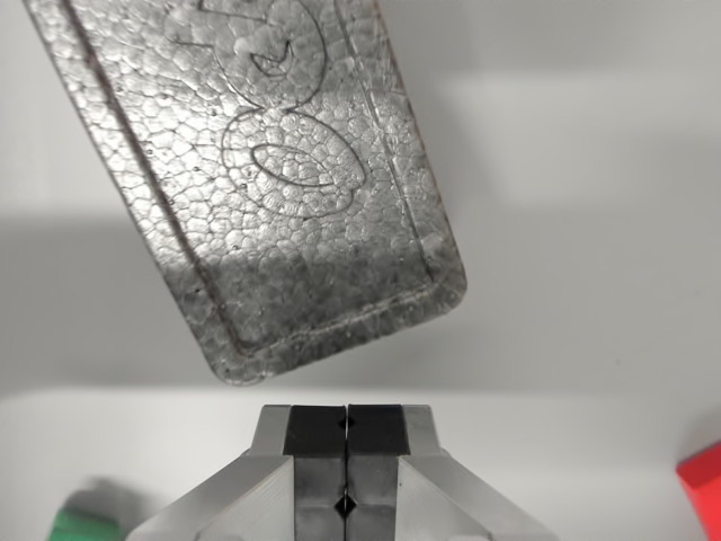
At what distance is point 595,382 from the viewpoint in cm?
14.2

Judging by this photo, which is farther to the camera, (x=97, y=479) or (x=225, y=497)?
(x=97, y=479)

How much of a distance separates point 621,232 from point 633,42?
0.041 meters

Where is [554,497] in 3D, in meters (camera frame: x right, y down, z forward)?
(0.049, 0.060, 0.152)

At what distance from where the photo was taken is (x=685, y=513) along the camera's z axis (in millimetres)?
154

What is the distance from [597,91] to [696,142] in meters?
0.025

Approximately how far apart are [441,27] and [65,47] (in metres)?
0.071

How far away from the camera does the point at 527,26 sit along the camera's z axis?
0.120m

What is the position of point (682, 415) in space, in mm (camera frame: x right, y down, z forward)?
(79, 36, 145)

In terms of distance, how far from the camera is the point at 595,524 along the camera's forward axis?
15.5cm

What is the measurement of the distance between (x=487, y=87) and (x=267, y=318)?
0.222 ft

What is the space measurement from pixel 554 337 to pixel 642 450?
0.132 feet

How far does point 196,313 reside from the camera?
4.15 inches

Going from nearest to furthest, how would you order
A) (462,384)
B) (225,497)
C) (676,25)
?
(225,497) < (676,25) < (462,384)

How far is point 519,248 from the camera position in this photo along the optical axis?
5.22 inches

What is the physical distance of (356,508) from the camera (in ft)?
0.335

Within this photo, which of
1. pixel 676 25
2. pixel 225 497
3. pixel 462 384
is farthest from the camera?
pixel 462 384

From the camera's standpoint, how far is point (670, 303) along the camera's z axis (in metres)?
0.137

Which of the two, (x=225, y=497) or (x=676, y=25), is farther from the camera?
(x=676, y=25)

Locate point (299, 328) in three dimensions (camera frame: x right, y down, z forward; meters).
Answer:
(-0.013, 0.011, 0.108)

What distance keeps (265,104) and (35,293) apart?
7.6 centimetres

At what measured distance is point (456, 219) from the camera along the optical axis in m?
0.131
